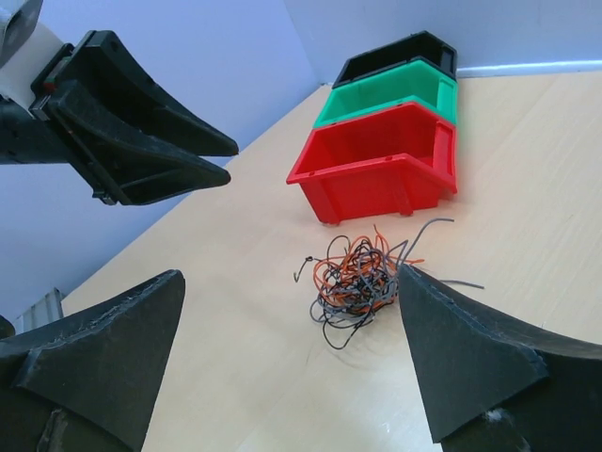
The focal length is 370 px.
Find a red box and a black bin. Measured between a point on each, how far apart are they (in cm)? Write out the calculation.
Red box: at (383, 162), depth ≈ 37.5 cm
Black bin: at (420, 46), depth ≈ 61.0 cm
Offset across the image ≈ 26.0 cm
Depth offset = 61.0 - 37.5 = 23.5 cm
Total distance = sqrt(offset across the image^2 + depth offset^2) = sqrt(26.0^2 + 23.5^2) = 35.0 cm
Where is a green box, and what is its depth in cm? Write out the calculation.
Pixel: (417, 82)
Edge pixels: (330, 95), (456, 91)
Span in pixels = sqrt((456 - 330)^2 + (95 - 91)^2) = 126 px
Real span ≈ 18.2 cm
Distance = focal length * real span / span in pixels = 370 * 18.2 / 126 = 53.4 cm
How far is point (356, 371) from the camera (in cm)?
30.7
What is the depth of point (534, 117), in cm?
44.5
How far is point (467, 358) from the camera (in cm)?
8.8
